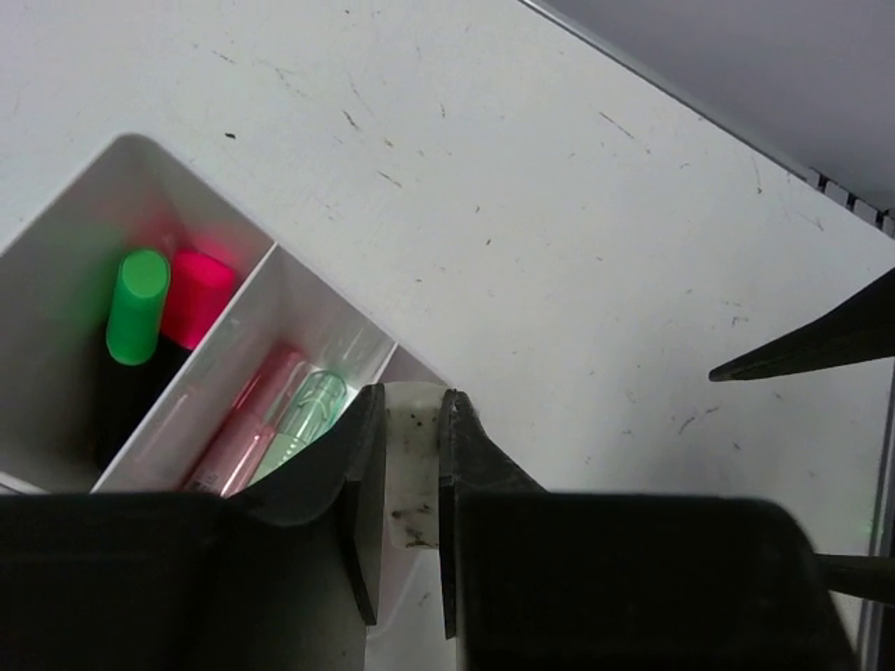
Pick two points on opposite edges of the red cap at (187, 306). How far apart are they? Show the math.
Actual span: about 3.3 cm
Edges: (172, 338), (212, 258)
Span in the image = sqrt((212 - 172)^2 + (338 - 258)^2) = 89 px
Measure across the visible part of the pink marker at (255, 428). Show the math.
Actual span: about 2.2 cm
Edges: (231, 414), (272, 438)
Span in the image = sqrt((272 - 231)^2 + (438 - 414)^2) = 48 px
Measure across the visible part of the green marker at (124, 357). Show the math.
Actual span: about 1.7 cm
Edges: (103, 355), (152, 361)
Span in the image = sqrt((152 - 103)^2 + (361 - 355)^2) = 49 px
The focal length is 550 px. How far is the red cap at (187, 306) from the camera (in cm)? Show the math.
Depth = focal length * actual span / span in the image = 550 * 3.3 / 89 = 20.4 cm
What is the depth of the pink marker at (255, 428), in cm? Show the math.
Depth = focal length * actual span / span in the image = 550 * 2.2 / 48 = 25.2 cm
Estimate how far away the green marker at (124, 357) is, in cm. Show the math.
Depth = focal length * actual span / span in the image = 550 * 1.7 / 49 = 19.1 cm
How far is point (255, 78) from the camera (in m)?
0.32
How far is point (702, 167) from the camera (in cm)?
39.3
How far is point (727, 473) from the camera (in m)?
0.32
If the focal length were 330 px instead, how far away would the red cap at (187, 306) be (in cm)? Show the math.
Depth = focal length * actual span / span in the image = 330 * 3.3 / 89 = 12.2 cm
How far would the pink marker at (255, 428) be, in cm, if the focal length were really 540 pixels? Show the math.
Depth = focal length * actual span / span in the image = 540 * 2.2 / 48 = 24.8 cm
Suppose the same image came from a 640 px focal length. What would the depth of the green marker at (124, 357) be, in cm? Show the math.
Depth = focal length * actual span / span in the image = 640 * 1.7 / 49 = 22.2 cm
